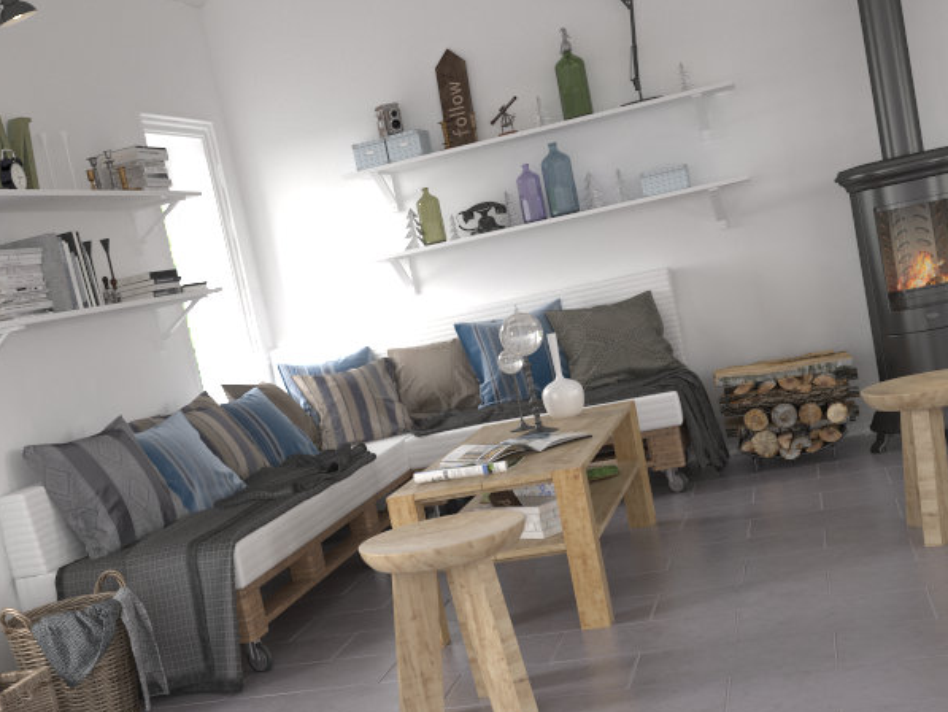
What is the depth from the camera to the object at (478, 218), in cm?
665.4
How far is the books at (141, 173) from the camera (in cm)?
576.6
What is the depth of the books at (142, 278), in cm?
563.6
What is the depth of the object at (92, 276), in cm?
534.0
